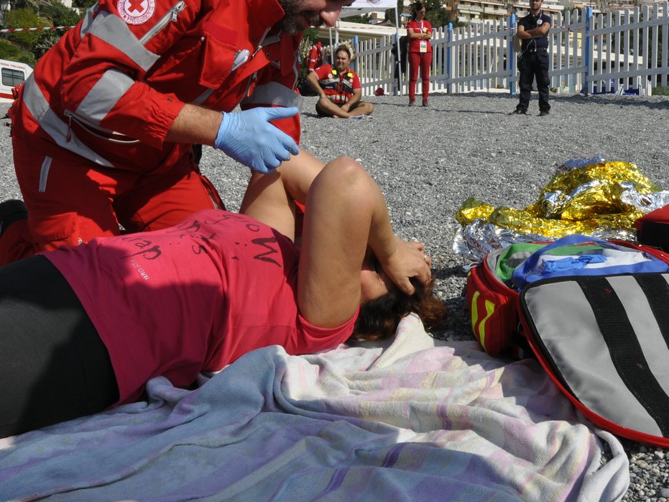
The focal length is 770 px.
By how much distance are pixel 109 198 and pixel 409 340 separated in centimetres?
124

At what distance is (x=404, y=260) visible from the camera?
2.63 metres

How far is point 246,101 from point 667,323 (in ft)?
5.91

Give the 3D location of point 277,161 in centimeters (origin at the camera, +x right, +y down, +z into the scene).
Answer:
(-20, -30, 262)

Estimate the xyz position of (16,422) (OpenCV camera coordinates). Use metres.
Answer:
(-0.82, 0.44, 1.99)

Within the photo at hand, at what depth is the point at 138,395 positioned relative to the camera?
231cm

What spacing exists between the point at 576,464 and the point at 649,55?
1140 cm

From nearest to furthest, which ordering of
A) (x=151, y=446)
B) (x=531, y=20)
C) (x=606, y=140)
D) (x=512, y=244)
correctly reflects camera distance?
1. (x=151, y=446)
2. (x=512, y=244)
3. (x=606, y=140)
4. (x=531, y=20)

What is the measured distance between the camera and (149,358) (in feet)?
7.20

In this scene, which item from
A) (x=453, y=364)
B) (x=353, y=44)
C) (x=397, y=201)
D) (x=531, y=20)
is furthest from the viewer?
(x=353, y=44)

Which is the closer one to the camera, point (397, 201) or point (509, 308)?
point (509, 308)

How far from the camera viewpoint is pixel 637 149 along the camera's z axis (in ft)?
22.2

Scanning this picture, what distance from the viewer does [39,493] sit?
1.81 meters

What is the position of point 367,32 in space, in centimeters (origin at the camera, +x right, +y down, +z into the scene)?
(144, -948, 3329)

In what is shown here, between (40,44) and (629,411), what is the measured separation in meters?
41.5

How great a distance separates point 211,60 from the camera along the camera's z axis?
2628 millimetres

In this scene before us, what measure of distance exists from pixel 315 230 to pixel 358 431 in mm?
594

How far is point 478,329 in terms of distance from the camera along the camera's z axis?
2.68 meters

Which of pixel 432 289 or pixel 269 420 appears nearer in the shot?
pixel 269 420

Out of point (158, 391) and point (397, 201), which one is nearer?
point (158, 391)

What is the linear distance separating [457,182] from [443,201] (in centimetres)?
64

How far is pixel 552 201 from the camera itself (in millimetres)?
3693

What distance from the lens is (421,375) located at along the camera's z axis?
239 centimetres
